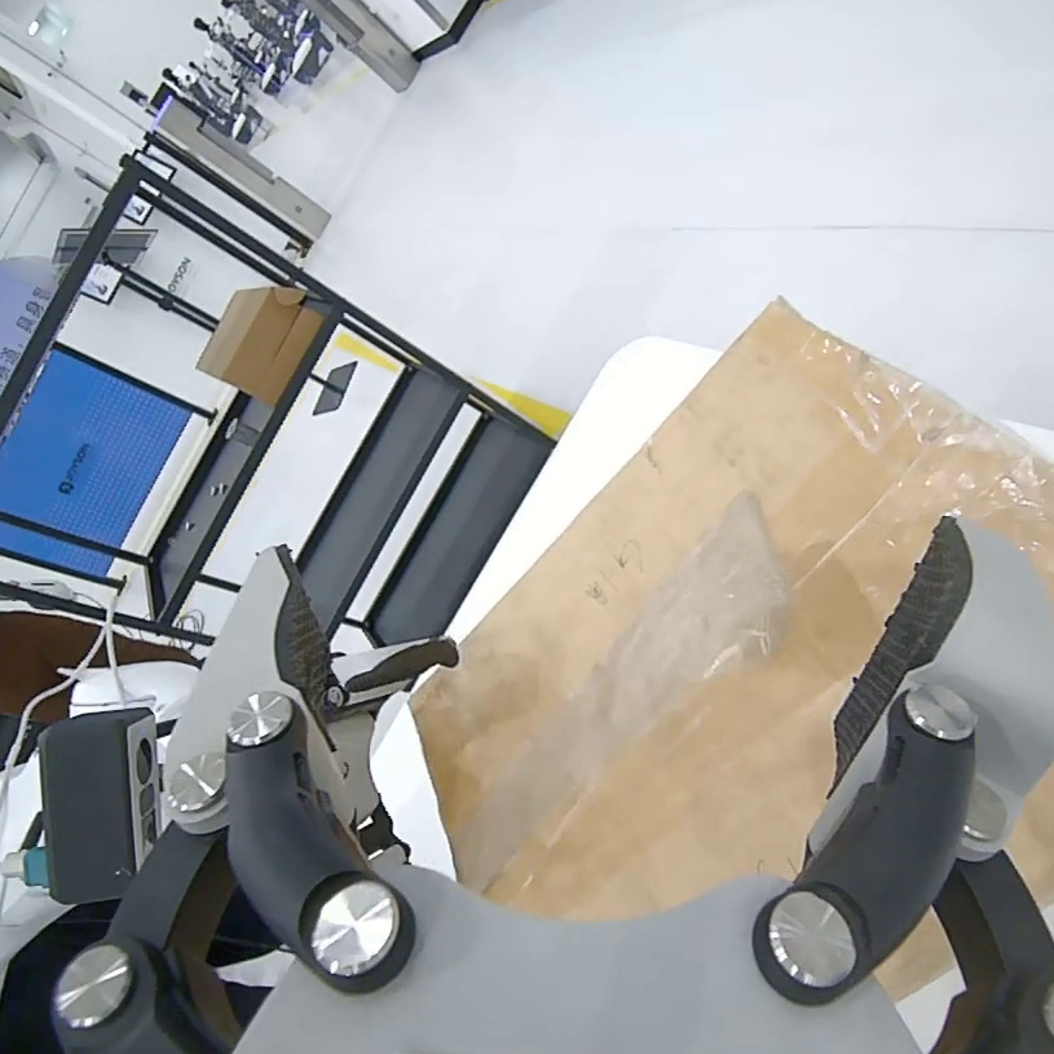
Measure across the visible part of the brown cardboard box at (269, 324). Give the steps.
True size ≈ 21.0 cm
Endpoints: (237, 386), (288, 288)
Size in the image = √((288 - 237)² + (386 - 288)²) = 110 px
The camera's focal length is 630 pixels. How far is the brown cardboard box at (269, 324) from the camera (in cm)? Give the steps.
Distance from the camera = focal length × true size / size in the image = 630 × 21.0 / 110 = 120.3 cm
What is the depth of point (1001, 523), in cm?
19.1
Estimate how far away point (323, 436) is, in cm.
272.1
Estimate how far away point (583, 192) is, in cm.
203.5
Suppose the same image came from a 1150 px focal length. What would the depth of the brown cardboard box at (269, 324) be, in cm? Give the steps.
Distance from the camera = focal length × true size / size in the image = 1150 × 21.0 / 110 = 219.5 cm
